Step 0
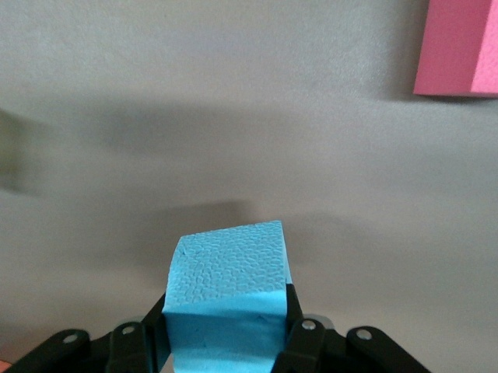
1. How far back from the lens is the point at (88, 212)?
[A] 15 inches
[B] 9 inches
B
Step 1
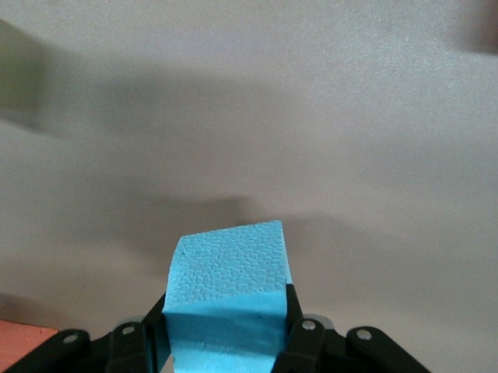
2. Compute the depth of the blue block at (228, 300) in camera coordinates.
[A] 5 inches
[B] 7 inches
A
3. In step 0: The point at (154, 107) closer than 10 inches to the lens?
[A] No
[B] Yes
B
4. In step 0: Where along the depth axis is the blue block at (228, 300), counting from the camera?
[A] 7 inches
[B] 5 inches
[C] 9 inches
B
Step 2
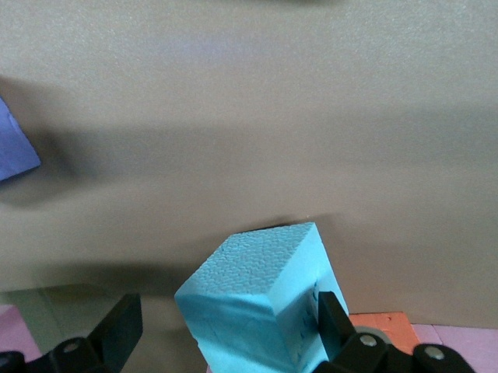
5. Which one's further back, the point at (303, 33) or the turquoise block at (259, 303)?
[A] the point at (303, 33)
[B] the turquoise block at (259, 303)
A
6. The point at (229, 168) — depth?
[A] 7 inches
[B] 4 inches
A
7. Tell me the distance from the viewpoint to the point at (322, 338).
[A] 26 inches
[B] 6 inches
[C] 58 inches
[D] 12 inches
B
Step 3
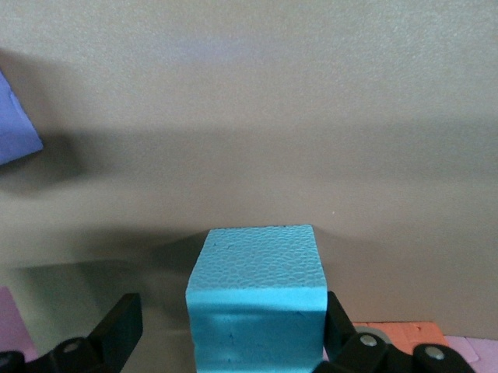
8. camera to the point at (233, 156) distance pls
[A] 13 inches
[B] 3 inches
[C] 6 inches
C
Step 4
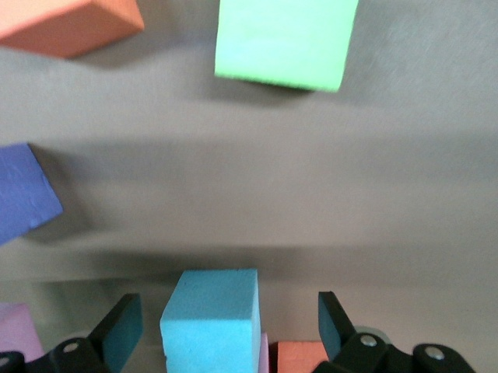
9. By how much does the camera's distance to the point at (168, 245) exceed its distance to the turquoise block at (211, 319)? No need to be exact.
2 inches
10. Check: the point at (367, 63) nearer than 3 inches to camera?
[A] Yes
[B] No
B
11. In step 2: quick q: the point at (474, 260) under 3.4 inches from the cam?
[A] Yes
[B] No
B
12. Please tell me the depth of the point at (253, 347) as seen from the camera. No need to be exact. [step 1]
5 inches
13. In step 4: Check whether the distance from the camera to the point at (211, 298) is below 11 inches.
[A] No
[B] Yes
B
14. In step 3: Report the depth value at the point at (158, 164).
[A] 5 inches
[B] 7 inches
B
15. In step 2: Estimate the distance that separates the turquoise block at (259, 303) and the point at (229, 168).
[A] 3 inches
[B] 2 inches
A
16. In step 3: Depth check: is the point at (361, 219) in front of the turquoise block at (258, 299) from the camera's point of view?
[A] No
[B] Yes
A
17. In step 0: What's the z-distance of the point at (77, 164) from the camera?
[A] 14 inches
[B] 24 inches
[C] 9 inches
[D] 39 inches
C
